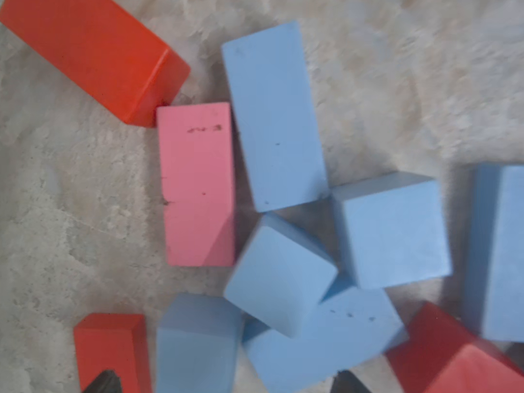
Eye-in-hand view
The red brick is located 6.6 centimetres from the end effector's fingertips.
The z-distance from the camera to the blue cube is 11.8 centimetres.
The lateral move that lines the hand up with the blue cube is 1.1 centimetres left.
